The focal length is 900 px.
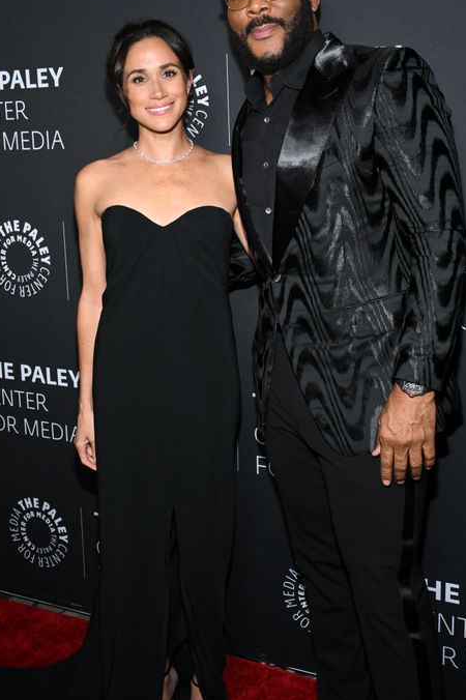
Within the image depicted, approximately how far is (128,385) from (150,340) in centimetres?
13

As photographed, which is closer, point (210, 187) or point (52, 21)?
point (210, 187)

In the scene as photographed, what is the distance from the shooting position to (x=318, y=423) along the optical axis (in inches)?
76.7

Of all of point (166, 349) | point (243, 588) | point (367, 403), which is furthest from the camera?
point (243, 588)

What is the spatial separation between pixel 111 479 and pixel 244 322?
660mm

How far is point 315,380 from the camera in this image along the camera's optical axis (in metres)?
1.95

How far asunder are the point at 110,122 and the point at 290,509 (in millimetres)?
1328

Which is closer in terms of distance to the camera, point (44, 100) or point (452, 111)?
point (452, 111)

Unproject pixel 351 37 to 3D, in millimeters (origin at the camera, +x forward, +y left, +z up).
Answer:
(2351, -304, 796)

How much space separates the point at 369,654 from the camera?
6.41 feet

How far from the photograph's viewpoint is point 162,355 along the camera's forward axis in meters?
2.23

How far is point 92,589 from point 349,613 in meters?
1.22

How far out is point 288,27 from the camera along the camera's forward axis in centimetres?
201

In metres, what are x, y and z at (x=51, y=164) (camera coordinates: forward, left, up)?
(2.93, 0.58, 0.59)

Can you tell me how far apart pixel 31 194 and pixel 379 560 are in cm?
176

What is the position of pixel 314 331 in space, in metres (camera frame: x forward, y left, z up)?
(1.95, -0.18, 0.04)

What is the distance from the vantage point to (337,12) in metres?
2.37

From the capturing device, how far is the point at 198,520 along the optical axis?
231cm

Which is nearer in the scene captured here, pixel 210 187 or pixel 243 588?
pixel 210 187

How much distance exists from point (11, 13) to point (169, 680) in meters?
2.11

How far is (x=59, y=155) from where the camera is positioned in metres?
2.91

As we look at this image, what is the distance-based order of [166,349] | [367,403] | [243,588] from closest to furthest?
[367,403] < [166,349] < [243,588]

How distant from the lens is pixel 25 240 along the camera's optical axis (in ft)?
9.97
